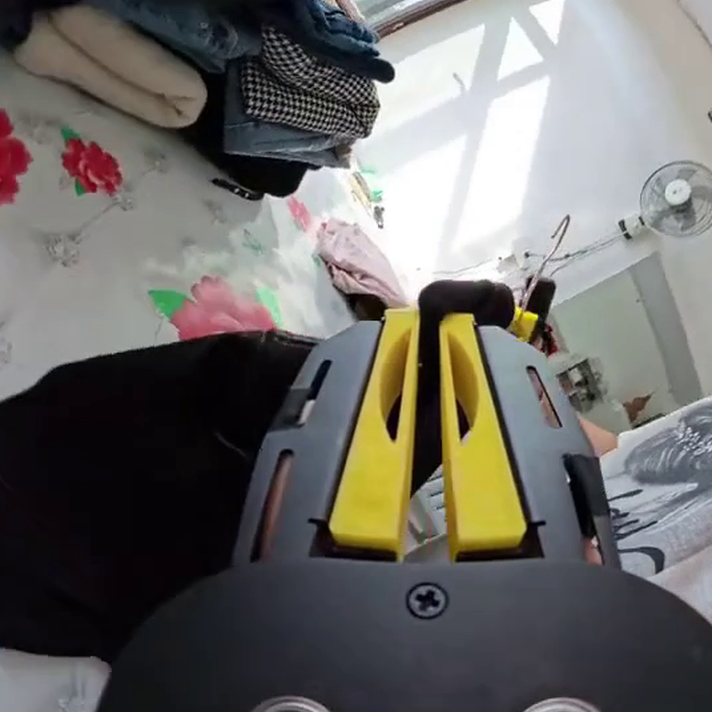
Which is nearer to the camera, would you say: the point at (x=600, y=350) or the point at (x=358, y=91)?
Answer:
the point at (x=358, y=91)
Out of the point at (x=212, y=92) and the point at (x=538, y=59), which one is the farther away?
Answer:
the point at (x=538, y=59)
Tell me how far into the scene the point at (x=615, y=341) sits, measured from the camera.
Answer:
about 1.93 metres
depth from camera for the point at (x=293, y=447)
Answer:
about 0.08 metres
